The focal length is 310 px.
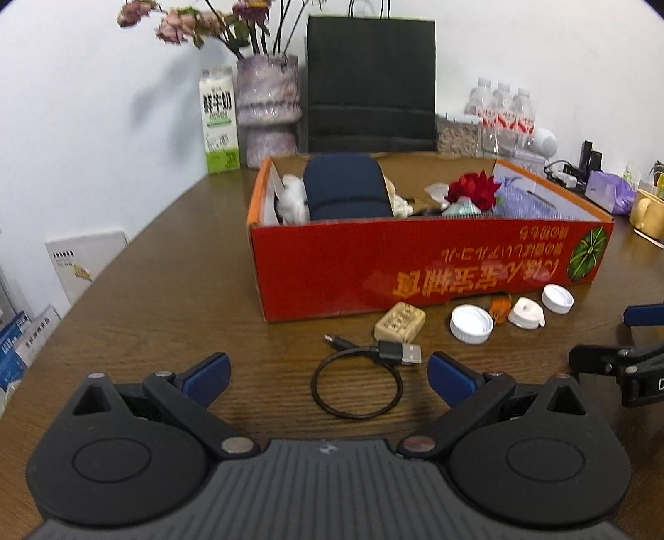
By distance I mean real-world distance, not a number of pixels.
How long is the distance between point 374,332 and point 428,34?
0.588 m

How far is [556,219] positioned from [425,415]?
173mm

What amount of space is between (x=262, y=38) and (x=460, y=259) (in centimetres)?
54.3

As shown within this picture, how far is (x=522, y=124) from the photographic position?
1.939ft

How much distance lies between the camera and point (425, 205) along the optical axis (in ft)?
1.309

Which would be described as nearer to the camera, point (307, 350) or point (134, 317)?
point (307, 350)

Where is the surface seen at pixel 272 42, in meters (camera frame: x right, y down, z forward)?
(-0.109, -0.451, 0.463)

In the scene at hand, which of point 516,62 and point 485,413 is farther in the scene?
point 516,62

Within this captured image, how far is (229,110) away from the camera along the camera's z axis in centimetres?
54.9

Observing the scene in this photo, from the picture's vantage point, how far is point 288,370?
0.176 m

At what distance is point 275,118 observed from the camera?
1.764 feet

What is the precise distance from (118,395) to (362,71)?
0.622 meters

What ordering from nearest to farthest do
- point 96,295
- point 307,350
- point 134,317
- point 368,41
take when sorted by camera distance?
point 307,350 < point 134,317 < point 96,295 < point 368,41

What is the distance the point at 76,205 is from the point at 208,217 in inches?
29.02

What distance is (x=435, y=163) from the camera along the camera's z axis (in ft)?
1.257

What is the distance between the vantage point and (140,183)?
2.327ft

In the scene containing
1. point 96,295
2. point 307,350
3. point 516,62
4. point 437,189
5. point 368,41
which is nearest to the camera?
point 307,350

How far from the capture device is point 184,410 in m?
0.071

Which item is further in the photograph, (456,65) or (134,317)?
(456,65)

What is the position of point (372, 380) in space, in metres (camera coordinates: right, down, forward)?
(0.024, 0.058, 0.168)

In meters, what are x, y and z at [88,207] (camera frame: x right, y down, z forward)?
(-0.748, -0.218, 0.729)

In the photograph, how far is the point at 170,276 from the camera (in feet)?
0.871

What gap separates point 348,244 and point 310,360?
2.85 inches
